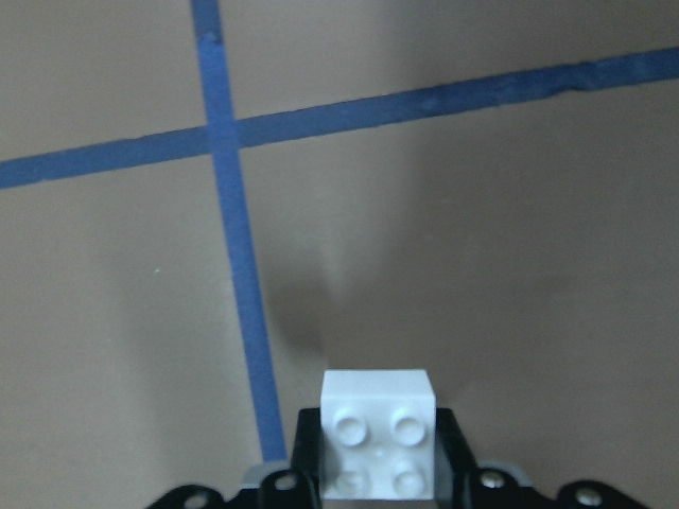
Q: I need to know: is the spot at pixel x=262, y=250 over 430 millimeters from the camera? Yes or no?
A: no
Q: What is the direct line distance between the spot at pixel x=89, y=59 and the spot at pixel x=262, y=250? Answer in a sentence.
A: They're about 93 millimeters apart.
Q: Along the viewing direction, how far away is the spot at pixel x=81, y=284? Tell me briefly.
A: 192 millimeters from the camera.
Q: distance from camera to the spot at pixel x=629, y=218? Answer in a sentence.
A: I'd estimate 170 millimeters.
